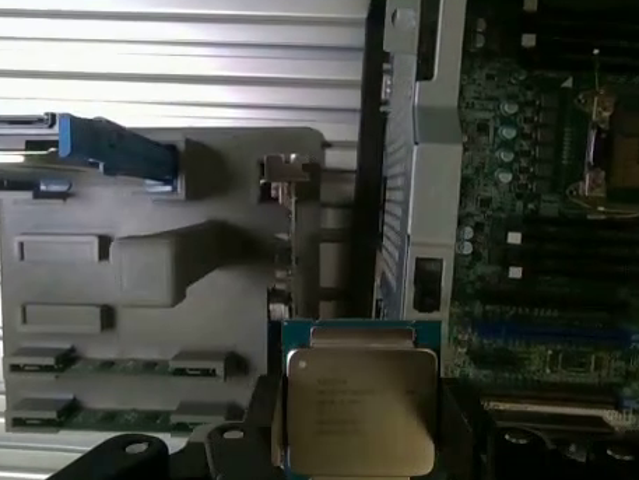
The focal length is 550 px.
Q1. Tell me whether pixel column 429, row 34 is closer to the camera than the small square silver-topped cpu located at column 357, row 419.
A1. No

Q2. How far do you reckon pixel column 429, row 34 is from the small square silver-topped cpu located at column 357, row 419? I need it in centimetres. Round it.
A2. Approximately 14 cm.

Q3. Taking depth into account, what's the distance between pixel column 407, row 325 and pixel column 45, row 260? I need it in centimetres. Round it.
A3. Roughly 29 cm in a straight line.

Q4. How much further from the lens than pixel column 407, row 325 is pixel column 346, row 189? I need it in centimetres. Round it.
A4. Pixel column 346, row 189 is farther by 22 cm.

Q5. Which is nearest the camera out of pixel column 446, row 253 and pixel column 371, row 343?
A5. That would be pixel column 371, row 343.

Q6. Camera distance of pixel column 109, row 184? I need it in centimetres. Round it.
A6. Approximately 36 cm.

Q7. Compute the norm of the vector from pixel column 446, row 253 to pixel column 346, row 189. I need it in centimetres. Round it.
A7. About 18 cm, straight-line.

